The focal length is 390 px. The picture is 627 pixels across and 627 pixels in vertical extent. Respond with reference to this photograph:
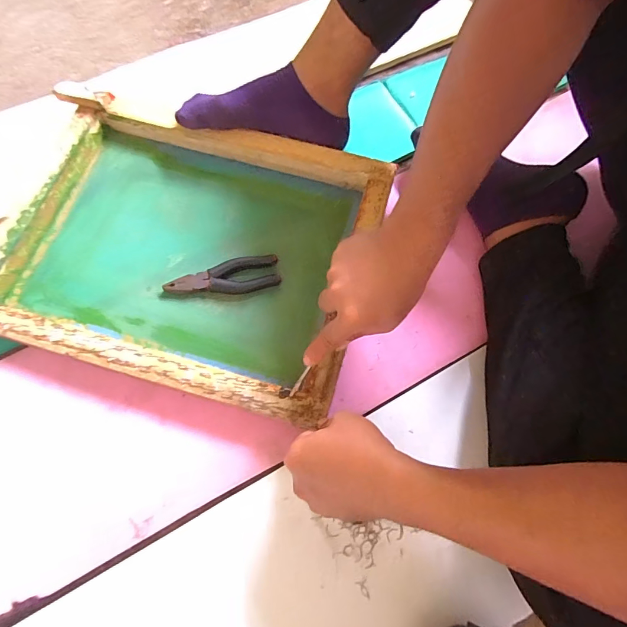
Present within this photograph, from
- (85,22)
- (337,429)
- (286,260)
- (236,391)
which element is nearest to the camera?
(337,429)

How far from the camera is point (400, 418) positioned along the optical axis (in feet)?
1.50

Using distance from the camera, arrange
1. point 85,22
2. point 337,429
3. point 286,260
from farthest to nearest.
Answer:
1. point 85,22
2. point 286,260
3. point 337,429

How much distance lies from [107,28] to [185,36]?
0.468 ft

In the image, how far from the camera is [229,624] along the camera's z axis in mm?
405

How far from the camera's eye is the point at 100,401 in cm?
46.0

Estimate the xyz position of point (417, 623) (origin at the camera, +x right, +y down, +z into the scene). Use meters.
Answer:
(0.103, 0.306, 0.387)

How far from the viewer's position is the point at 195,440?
0.44 m

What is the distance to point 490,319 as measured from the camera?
0.48 meters

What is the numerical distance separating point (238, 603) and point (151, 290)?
37.2cm

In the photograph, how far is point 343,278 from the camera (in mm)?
364

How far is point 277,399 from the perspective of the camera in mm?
431

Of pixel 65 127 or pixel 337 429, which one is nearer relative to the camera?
pixel 337 429

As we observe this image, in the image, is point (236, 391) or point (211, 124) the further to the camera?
point (211, 124)

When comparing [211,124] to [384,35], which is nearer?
[384,35]

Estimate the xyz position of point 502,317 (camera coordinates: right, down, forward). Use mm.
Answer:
(228, 5, 472)

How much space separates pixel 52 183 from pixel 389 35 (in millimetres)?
469

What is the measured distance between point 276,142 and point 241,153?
53mm

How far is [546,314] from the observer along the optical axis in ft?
1.48

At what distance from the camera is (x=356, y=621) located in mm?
387

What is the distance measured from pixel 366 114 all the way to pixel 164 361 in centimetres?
49.4

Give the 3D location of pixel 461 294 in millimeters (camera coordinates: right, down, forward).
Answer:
(188, -24, 496)

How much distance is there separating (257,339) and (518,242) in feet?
1.12
